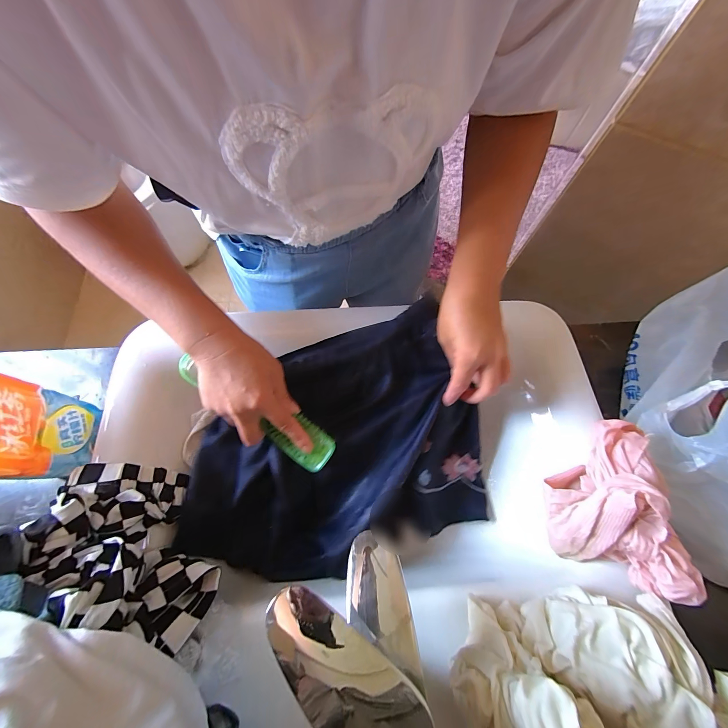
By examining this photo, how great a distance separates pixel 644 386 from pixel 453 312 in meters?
0.29

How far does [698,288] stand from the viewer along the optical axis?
38.9 cm

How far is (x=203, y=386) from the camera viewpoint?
1.021 feet

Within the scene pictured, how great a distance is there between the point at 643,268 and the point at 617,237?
0.245 ft

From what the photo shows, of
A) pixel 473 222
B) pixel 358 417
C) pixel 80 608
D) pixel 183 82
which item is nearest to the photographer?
pixel 183 82

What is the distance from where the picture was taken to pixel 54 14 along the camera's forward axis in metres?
0.15

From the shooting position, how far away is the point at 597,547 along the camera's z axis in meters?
0.28

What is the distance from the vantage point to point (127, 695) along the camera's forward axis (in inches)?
6.89

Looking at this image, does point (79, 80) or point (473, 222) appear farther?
point (473, 222)

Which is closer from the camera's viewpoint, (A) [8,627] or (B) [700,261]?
(A) [8,627]

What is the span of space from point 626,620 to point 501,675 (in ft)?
0.37

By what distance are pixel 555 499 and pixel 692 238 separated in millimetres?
509

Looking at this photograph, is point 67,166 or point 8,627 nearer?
point 8,627

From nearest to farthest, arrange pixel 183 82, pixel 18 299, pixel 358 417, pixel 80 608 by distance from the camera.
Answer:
pixel 183 82 < pixel 80 608 < pixel 358 417 < pixel 18 299

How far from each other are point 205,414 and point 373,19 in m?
0.37

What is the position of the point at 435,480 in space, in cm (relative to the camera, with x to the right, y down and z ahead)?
(9.0, 14.7, 39.3)

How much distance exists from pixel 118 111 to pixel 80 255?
153 mm

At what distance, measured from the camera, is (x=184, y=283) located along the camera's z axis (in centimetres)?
29.3

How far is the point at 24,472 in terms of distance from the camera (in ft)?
1.06

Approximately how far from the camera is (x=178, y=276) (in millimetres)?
292

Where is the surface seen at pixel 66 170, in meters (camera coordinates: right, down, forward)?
(-0.204, -0.132, 0.213)

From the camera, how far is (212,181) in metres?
0.23

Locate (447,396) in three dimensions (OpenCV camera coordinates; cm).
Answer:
(9.3, 3.6, 34.6)
